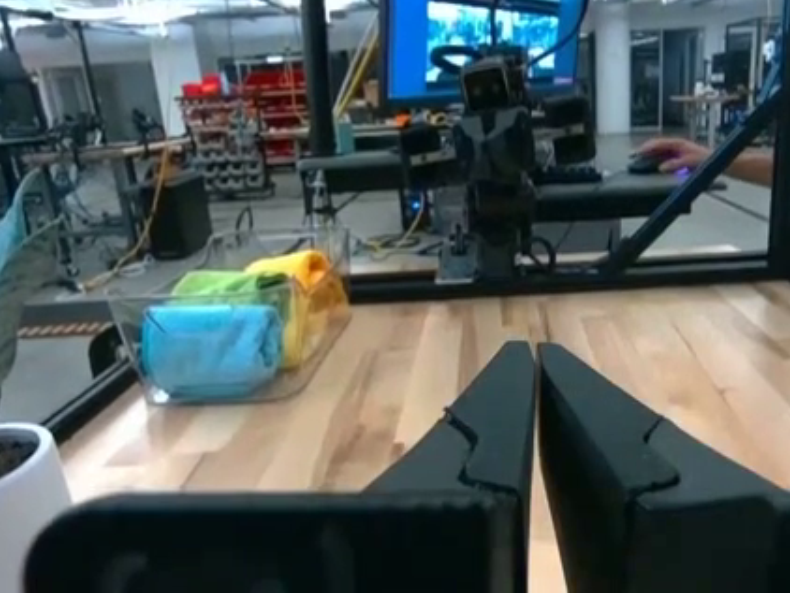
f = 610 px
<question>If this photo were rotated a quarter turn anticlockwise, which part would the towel near (206, 343) end up in, top or bottom?</question>
<answer>Bottom.</answer>
<question>After a left-right mirror of this image, would the towel near (206, 343) sit in the left or right half?</question>
<answer>Right.</answer>
